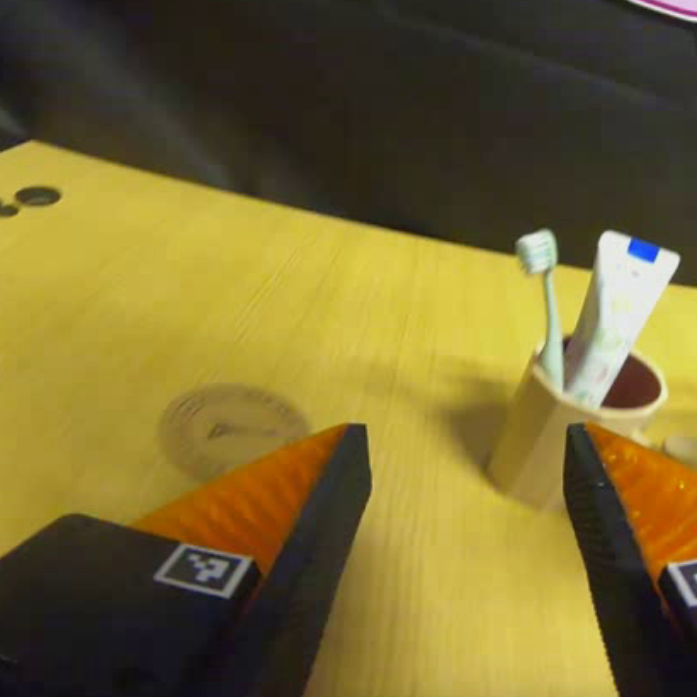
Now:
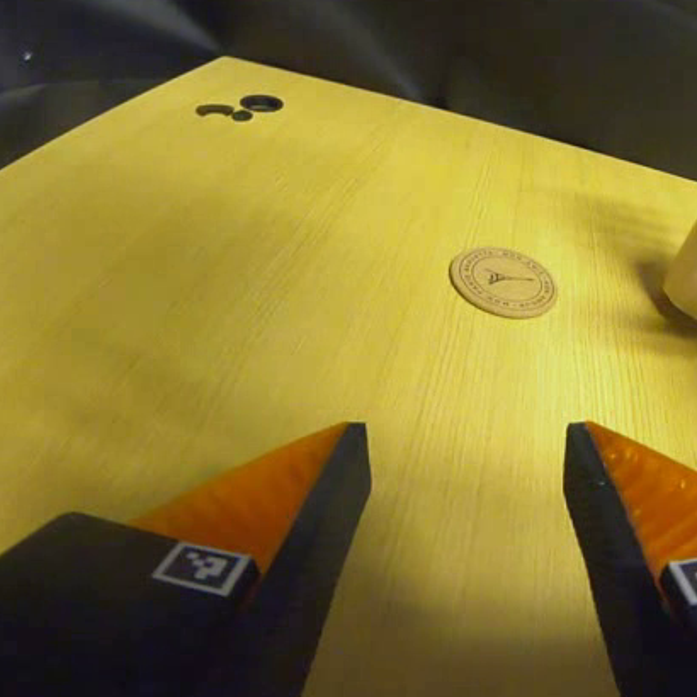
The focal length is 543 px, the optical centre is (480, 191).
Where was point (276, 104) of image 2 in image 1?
[55, 196]
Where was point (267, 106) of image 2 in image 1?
[46, 198]
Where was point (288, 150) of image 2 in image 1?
[35, 252]
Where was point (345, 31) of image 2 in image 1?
[135, 106]
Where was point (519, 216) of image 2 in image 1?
[287, 339]
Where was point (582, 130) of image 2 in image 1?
[415, 212]
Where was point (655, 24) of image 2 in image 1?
[486, 69]
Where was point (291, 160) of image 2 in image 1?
[31, 265]
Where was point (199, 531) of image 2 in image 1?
on the gripper
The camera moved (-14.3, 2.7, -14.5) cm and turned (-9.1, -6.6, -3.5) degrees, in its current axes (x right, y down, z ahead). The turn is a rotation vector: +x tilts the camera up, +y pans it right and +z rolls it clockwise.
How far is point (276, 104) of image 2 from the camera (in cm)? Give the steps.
Same point in image 1: (55, 196)
Lens distortion: too large to triangulate
Depth by eye: about 63.5 cm
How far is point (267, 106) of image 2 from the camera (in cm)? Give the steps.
Same point in image 1: (46, 198)
Lens distortion: too large to triangulate
Depth by eye: about 62.2 cm
